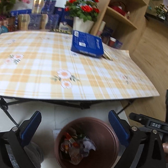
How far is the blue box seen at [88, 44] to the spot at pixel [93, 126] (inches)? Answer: About 14.5in, straight-line.
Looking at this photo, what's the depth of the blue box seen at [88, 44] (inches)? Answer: 13.8in.
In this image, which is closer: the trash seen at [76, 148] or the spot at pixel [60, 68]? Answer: The spot at pixel [60, 68] is the nearer one.
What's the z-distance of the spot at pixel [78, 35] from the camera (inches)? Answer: The depth is 13.8in.
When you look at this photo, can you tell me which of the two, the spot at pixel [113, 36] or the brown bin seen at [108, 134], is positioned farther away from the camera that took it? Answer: It would be the spot at pixel [113, 36].
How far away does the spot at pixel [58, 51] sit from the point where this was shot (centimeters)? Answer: Approximately 30.7cm.
